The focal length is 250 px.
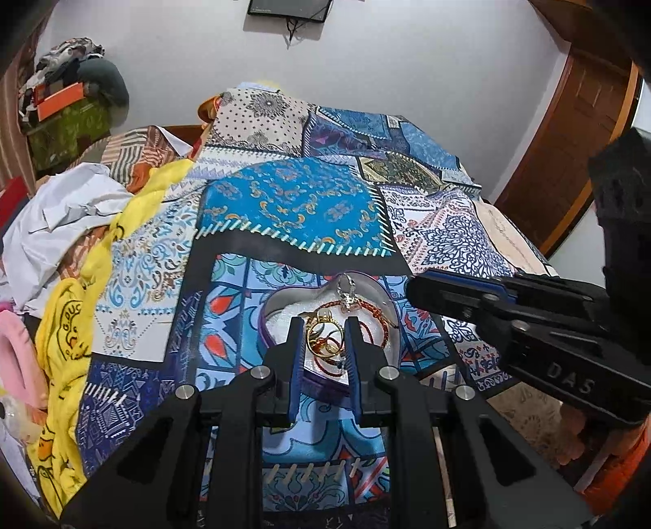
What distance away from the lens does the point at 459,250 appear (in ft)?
0.80

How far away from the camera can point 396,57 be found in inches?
41.39

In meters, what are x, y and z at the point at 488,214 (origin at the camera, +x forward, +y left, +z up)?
(0.388, -0.299, 0.089)

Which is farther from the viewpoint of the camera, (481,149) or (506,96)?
(481,149)

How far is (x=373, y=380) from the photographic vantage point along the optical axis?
0.08 m

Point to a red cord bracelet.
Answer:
[376, 315]

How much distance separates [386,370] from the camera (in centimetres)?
7.9

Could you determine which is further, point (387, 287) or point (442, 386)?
point (387, 287)

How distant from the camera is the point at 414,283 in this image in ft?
0.42

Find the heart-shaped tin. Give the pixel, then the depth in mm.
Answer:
(270, 303), 160 mm

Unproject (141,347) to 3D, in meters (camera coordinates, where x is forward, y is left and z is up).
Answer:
(0.162, 0.158, -0.073)

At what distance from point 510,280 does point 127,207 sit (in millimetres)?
456

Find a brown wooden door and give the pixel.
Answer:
(570, 134)

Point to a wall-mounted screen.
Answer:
[289,8]

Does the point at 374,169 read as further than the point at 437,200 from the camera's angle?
Yes

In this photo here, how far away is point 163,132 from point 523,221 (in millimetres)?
2354

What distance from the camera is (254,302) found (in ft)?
0.62

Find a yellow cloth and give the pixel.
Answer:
(65, 325)

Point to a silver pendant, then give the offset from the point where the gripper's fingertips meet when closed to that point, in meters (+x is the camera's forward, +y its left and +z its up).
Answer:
(349, 299), offset (0.058, -0.018, 0.007)

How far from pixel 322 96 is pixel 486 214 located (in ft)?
4.14

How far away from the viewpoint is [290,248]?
0.784 ft

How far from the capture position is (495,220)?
409 millimetres

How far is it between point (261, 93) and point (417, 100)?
4.071 ft
